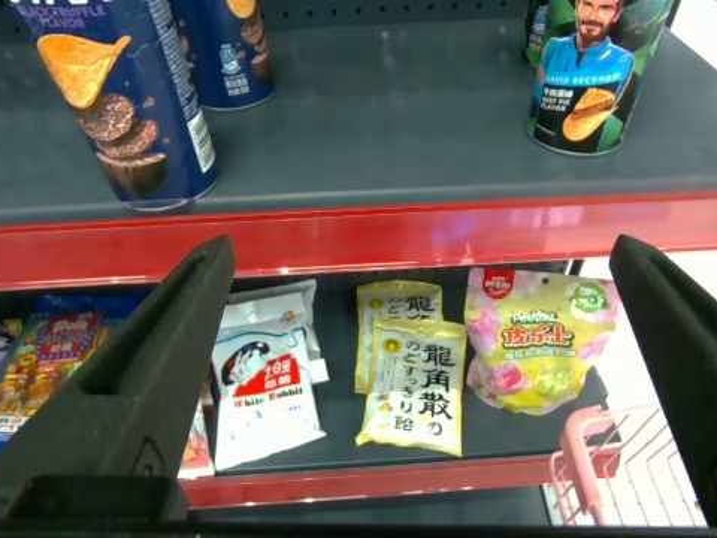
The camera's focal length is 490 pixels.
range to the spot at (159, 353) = 8.9 centimeters
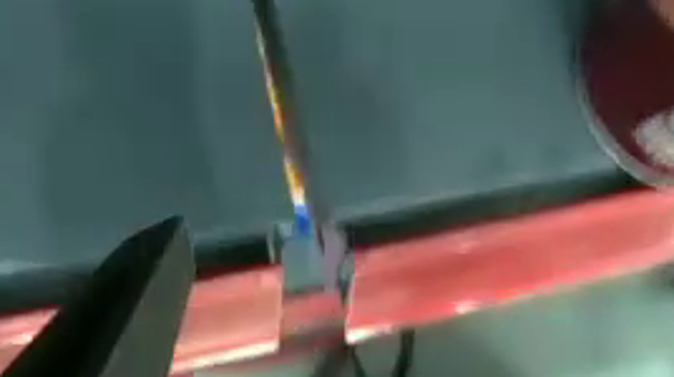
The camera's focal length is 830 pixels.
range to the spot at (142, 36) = 21.8 centimeters
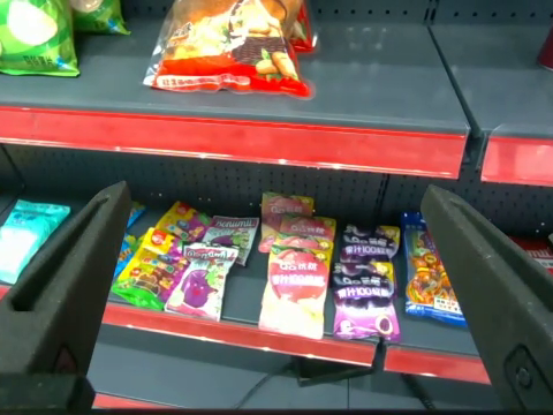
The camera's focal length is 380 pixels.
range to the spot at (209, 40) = 39.9 centimeters
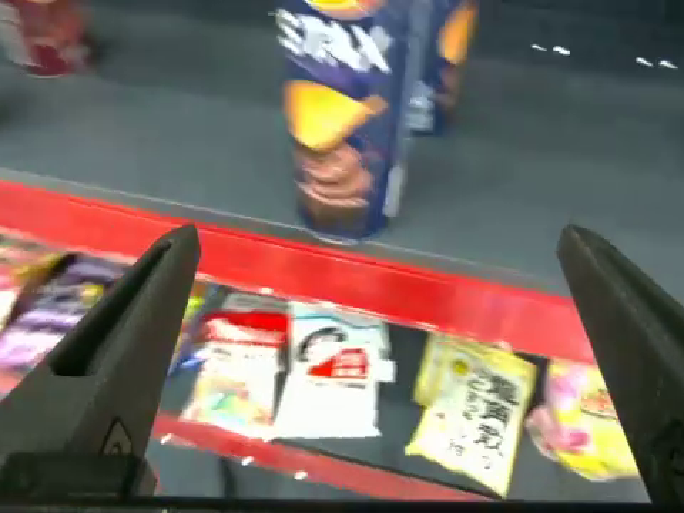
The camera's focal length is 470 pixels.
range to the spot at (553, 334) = 28.5 centimeters
